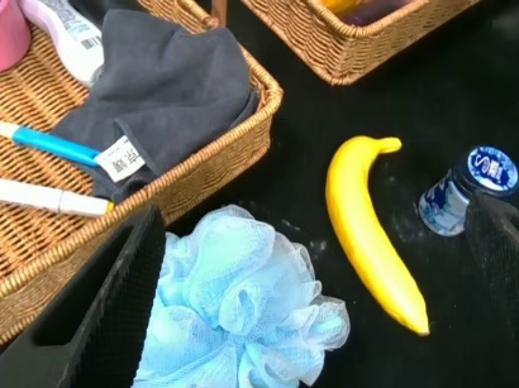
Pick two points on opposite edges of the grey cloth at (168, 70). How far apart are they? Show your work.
Actual span ~ 16.0 cm
Edge pixels: (67, 138), (228, 31)
Span in pixels = sqrt((228 - 67)**2 + (138 - 31)**2) = 193 px
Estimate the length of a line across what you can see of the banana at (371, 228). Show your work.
Actual span ~ 15.5 cm
Edge pixels: (358, 136), (384, 310)
Span in pixels = sqrt((384 - 358)**2 + (310 - 136)**2) = 176 px
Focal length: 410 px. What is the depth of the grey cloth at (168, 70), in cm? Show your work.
Depth = focal length * actual span / span in pixels = 410 * 16.0 / 193 = 34.0 cm
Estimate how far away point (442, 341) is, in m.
0.334
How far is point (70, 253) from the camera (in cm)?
25.7
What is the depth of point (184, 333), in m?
0.208
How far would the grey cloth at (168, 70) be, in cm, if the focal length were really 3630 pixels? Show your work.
Depth = focal length * actual span / span in pixels = 3630 * 16.0 / 193 = 300.9 cm
